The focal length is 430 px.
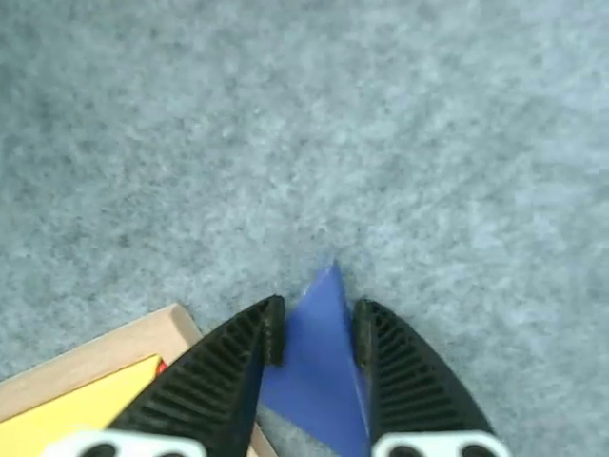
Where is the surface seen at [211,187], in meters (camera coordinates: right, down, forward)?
(-0.028, -0.011, 0.114)

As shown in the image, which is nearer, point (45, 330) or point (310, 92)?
point (310, 92)

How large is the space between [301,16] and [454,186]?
5.4cm

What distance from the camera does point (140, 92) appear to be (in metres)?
0.110

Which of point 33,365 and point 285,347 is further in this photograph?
point 33,365

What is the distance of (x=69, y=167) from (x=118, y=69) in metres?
0.031

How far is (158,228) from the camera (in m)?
0.120

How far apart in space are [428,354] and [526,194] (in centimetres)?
4.5

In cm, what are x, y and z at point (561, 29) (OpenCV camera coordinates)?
(5.3, -4.3, 9.3)

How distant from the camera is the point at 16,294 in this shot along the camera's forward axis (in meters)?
0.132

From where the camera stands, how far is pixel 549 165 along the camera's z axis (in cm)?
10.1

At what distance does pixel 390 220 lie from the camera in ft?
0.362

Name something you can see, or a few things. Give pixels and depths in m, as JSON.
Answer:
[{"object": "flat blue triangle", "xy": [314, 382], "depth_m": 0.119}]

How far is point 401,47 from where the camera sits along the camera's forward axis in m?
0.098

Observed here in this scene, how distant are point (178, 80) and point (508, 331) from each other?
0.352 ft

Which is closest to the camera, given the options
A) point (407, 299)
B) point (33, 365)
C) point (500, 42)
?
point (500, 42)

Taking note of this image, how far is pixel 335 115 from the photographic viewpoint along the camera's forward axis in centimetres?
10.5

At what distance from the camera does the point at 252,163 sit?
111mm
